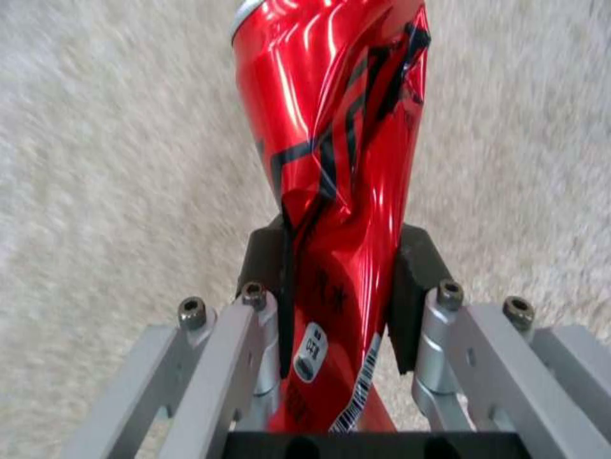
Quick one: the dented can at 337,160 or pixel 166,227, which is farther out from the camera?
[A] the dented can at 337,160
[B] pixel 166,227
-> B
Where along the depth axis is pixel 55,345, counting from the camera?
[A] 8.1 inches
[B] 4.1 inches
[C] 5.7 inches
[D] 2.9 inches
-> A
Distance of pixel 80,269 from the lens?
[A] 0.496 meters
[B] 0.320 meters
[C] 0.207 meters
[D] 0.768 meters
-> C
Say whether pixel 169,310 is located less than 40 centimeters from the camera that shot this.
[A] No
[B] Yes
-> B
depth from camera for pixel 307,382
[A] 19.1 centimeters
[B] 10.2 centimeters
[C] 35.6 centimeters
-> B
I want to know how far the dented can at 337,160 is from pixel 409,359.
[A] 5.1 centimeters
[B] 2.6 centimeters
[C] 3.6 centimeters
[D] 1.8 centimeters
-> A
